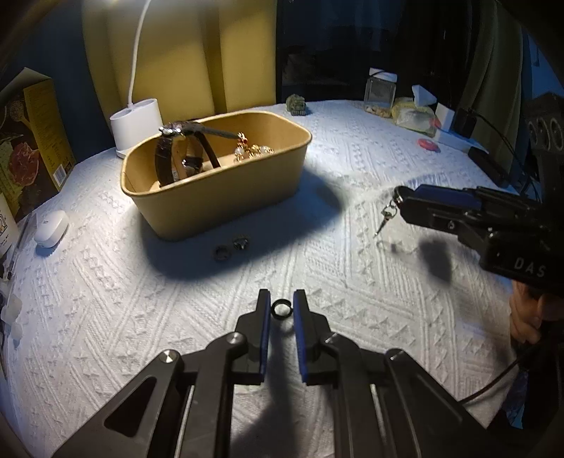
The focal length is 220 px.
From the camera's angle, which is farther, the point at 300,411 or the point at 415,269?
the point at 415,269

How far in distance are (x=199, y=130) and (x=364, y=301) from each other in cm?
17.2

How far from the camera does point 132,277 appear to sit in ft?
0.457

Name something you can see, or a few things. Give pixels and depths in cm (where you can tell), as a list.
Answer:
- small dark ring [281,309]
- tan box [219,197]: 15.0 cm
- thin chain [386,216]

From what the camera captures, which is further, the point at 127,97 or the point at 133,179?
the point at 127,97

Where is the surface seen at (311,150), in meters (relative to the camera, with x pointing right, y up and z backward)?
(0.042, 0.118, -0.265)

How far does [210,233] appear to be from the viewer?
0.557 feet

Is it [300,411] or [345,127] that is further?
[345,127]

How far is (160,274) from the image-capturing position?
14.3 cm

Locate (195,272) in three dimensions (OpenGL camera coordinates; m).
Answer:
(-0.060, -0.023, -0.147)

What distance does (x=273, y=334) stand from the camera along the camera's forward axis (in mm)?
121

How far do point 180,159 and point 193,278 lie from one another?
0.100m

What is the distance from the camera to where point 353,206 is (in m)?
0.194

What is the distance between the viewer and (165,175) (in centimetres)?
17.0

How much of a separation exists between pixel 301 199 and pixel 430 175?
0.202m

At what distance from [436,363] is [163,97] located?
1.689ft

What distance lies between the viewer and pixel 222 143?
22.7 centimetres

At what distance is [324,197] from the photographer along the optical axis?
20.1 cm
